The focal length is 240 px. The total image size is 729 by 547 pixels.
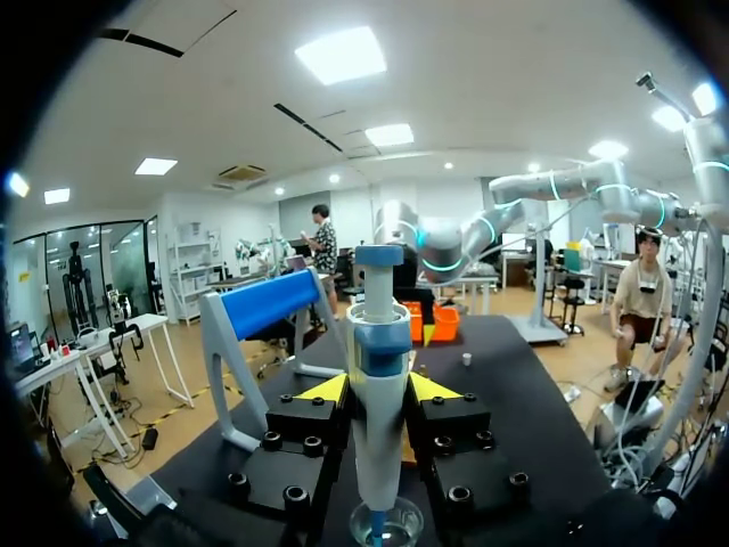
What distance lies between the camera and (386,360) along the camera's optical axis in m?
0.086

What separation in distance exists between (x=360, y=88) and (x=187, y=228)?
12.980 feet

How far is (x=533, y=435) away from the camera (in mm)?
283

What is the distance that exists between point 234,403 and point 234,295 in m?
1.727

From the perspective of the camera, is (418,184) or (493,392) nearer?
(493,392)

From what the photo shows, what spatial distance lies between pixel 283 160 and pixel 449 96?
2805 mm

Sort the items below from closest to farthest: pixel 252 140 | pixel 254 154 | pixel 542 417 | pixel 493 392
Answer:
pixel 542 417 < pixel 493 392 < pixel 252 140 < pixel 254 154

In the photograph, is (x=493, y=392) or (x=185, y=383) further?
(x=185, y=383)

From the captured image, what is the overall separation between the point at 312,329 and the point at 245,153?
8.999 feet

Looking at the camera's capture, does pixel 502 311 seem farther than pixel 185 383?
Yes

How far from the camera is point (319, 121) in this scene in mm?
2383

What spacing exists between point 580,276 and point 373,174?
4.280m

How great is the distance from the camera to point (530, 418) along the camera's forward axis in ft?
1.069

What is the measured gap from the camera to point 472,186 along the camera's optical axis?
4981 mm

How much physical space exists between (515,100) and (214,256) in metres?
5.793

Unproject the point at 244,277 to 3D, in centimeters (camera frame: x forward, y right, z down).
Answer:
(324.4, -197.0, -11.5)

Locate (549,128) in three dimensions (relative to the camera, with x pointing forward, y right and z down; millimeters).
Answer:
(2150, 2401, -2173)

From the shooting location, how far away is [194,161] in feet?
7.994

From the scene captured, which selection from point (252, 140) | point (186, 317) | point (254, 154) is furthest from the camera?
point (186, 317)

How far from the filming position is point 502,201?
0.713 meters

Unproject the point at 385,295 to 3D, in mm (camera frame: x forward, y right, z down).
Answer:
(91, 4, 4)

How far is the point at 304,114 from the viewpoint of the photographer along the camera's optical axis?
2.155 m

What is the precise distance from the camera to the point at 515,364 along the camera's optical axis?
0.529 m
